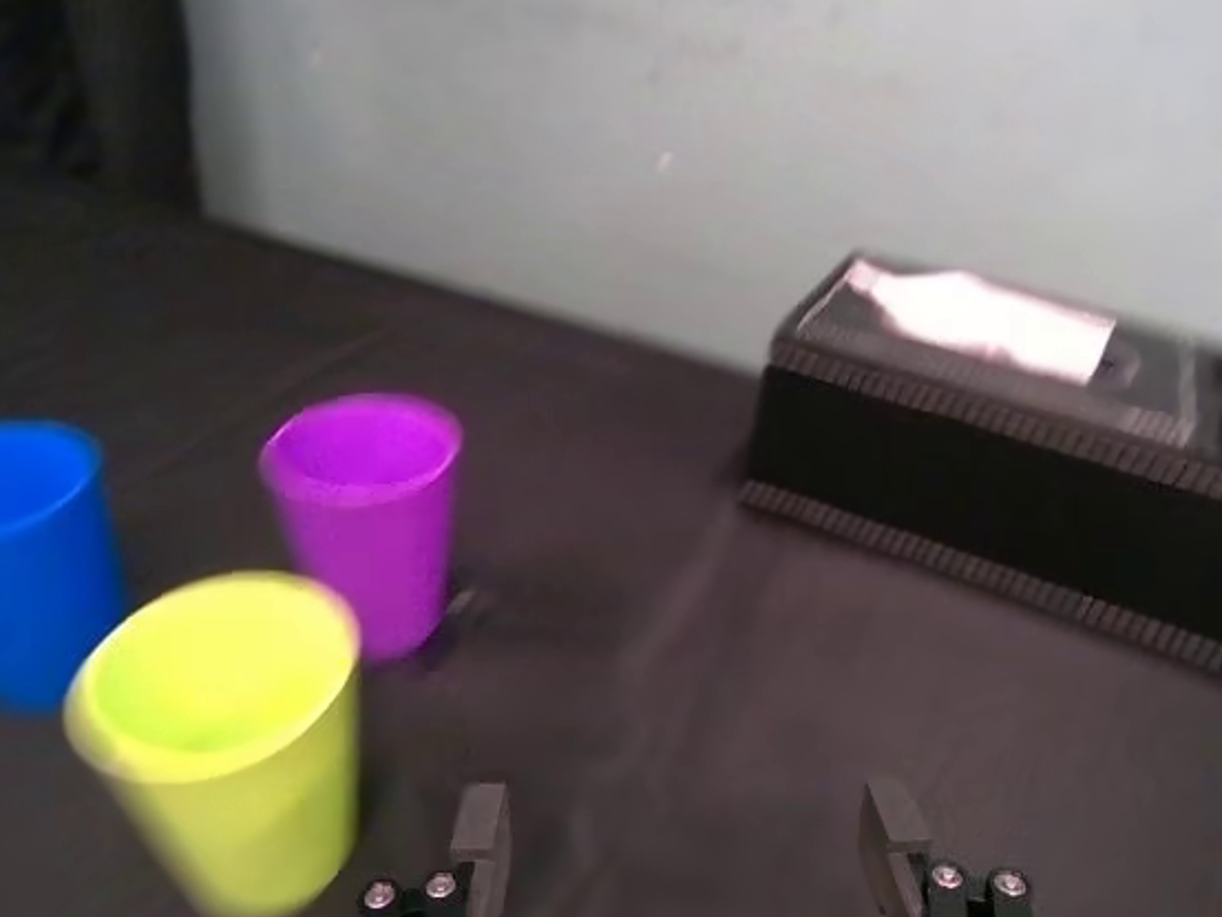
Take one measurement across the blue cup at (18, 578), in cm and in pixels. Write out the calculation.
Real span ≈ 9.9 cm
Endpoints: (18, 423), (18, 710)
Span in pixels = 710 - 423 = 287 px
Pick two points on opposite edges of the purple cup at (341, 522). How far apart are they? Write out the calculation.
Real span ≈ 5.8 cm
Endpoints: (280, 517), (451, 533)
Span in pixels = sqrt((451 - 280)^2 + (533 - 517)^2) = 172 px
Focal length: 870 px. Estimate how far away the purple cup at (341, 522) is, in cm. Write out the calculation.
Depth = focal length * real span / span in pixels = 870 * 5.8 / 172 = 29.3 cm
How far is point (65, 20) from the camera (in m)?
0.790
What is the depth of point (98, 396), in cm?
46.3
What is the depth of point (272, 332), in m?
0.539
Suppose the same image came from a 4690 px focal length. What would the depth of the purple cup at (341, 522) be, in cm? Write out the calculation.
Depth = focal length * real span / span in pixels = 4690 * 5.8 / 172 = 158.2 cm
